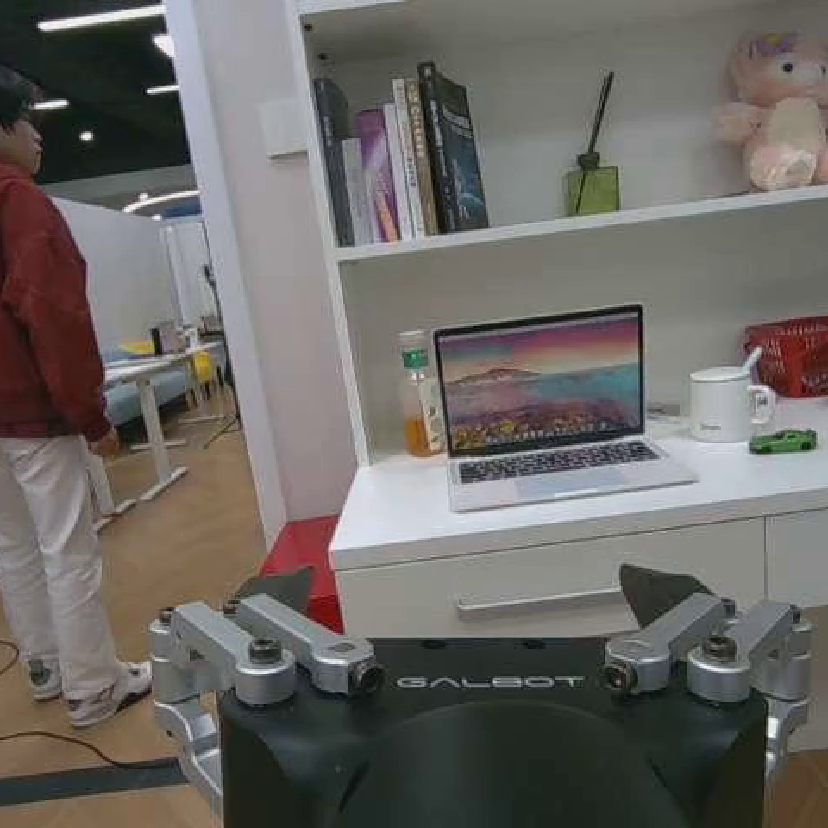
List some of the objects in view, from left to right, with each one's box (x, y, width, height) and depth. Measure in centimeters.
book: [314, 78, 40, 169], 105.4 cm
book: [342, 138, 31, 107], 109.0 cm
book: [355, 109, 45, 133], 104.9 cm
book: [383, 104, 31, 136], 108.2 cm
book: [392, 78, 34, 160], 105.0 cm
book: [405, 78, 33, 158], 102.4 cm
book: [419, 62, 69, 169], 109.5 cm
silver laptop: [435, 305, 262, 206], 101.0 cm
green reed diffuser: [566, 71, 55, 146], 120.8 cm
white mug: [690, 367, 86, 76], 96.3 cm
green toy car: [749, 430, 69, 24], 89.5 cm

